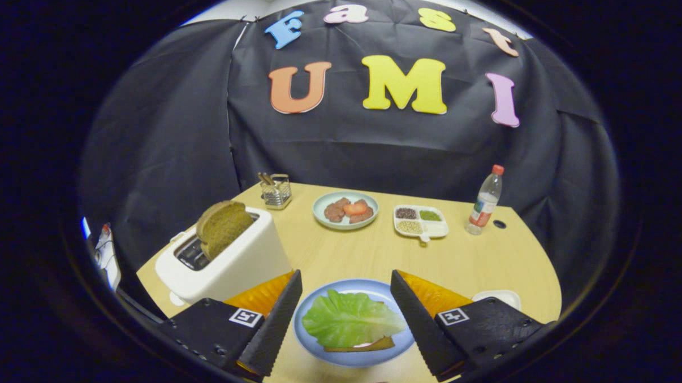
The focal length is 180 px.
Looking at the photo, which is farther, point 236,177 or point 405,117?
point 236,177

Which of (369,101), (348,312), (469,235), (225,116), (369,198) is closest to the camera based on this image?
(348,312)

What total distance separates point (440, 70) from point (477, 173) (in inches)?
21.61

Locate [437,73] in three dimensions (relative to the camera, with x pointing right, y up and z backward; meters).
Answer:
(0.385, 0.563, -0.505)

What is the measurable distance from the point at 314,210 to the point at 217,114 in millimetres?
790

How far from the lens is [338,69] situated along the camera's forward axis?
0.615 metres

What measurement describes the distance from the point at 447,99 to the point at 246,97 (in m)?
0.933

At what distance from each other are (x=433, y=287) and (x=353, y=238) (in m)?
0.364

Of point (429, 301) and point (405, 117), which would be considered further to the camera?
point (405, 117)

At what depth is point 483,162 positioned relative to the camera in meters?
0.615

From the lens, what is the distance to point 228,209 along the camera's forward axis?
0.214 metres

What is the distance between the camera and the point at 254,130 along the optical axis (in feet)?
2.589

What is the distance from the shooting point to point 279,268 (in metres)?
0.276

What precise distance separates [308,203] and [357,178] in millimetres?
281

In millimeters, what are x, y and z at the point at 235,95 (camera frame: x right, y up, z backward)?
(-564, 577, -700)

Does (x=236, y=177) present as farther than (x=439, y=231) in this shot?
Yes

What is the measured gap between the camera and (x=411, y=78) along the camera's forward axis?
556mm

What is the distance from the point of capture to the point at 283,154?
0.832 meters

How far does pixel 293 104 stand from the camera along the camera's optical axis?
0.720 metres

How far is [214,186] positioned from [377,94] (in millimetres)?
936

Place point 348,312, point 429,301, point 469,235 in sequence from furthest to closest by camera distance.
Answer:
point 469,235, point 348,312, point 429,301

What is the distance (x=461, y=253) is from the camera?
1.174 feet

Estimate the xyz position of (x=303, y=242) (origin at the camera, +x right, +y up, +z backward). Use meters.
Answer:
(-0.096, -0.145, -0.437)
